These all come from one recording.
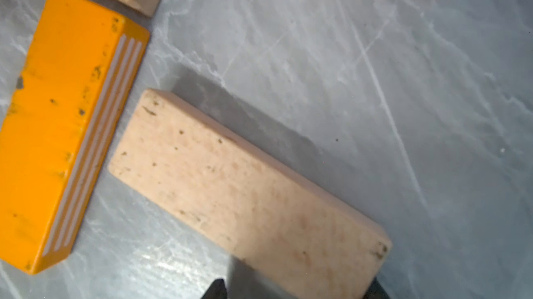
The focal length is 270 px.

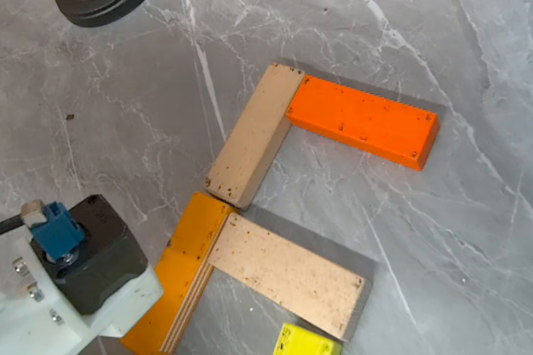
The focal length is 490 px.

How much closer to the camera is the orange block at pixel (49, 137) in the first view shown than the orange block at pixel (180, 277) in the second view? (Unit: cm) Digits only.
18.7

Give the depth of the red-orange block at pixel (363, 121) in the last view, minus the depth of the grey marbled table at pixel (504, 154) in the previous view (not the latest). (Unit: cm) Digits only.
19.1

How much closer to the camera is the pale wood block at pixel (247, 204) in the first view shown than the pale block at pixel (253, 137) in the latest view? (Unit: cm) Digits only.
21.9

